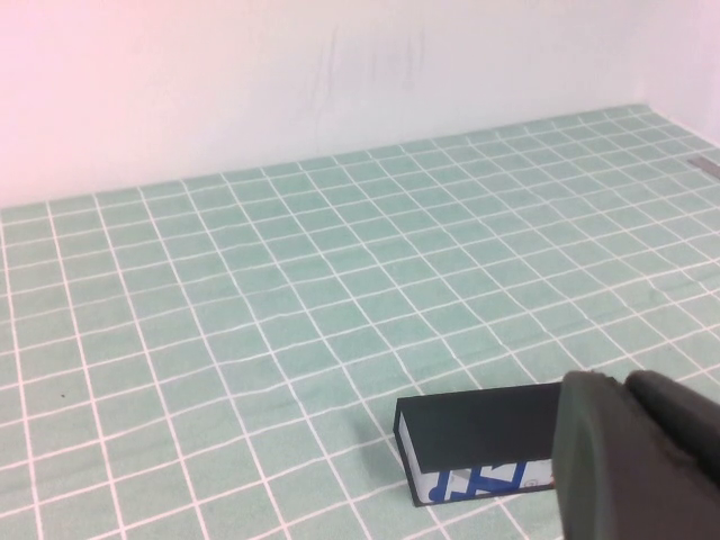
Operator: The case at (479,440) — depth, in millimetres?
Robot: ~454 millimetres
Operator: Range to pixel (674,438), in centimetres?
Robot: ~8.7 centimetres
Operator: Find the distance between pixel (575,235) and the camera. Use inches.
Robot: ~29.3 inches
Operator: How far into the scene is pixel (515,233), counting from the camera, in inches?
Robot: ~29.3 inches
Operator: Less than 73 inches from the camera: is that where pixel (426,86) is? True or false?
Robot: true
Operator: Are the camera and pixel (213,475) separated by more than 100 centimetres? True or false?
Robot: false
